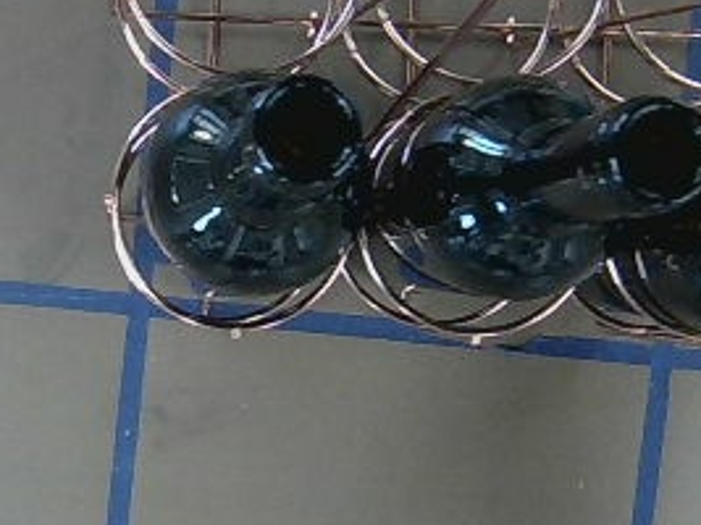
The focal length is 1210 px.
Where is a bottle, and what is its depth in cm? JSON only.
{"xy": [253, 158], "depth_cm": 28.6}
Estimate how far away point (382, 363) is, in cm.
54.5
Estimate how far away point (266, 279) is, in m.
0.37
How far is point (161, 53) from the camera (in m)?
0.53
